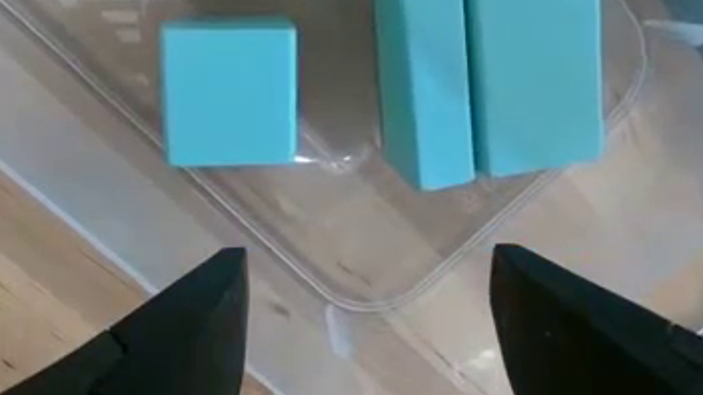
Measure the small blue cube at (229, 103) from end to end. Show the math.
Physical size ≈ 3.2 cm
Endpoints: (229, 20), (229, 164)
Size in the image = 164 - 20 = 144 px
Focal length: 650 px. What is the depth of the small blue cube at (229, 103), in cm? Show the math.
Distance = focal length · physical size / size in the image = 650 · 3.2 / 144 = 14.4 cm
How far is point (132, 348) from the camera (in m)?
0.07
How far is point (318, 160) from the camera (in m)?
0.19
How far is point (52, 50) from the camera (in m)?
0.17
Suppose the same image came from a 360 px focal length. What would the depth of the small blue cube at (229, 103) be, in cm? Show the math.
Distance = focal length · physical size / size in the image = 360 · 3.2 / 144 = 8.0 cm
